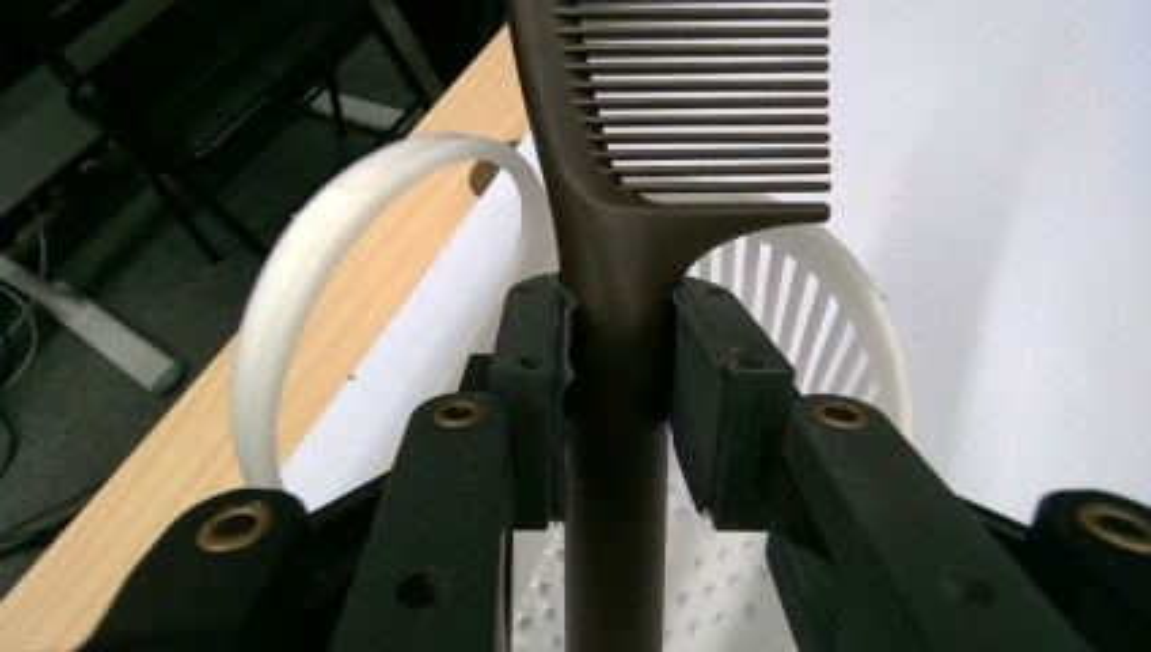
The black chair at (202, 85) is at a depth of eighty-eight centimetres.
